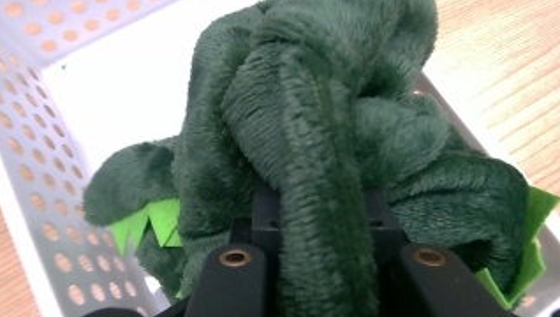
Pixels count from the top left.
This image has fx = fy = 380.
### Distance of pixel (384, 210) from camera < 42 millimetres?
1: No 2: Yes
1: No

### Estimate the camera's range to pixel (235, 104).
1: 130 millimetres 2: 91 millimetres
2: 91 millimetres

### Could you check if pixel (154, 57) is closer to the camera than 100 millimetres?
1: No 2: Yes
1: No

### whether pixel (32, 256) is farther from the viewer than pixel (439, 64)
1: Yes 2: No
2: No

